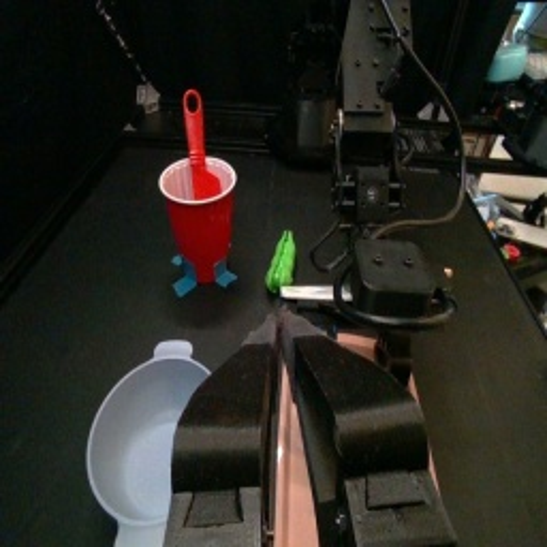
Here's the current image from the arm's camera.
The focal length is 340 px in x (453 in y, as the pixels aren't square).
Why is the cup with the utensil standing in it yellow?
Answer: It's actually red
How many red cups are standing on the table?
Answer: One
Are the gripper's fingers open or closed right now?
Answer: Closed, or very nearly
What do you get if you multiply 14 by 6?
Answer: Multiplying 14 by 6 gives 84.
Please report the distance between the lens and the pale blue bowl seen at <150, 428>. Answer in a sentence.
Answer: The camera is 34.7 cm from the pale blue bowl seen at <150, 428>.
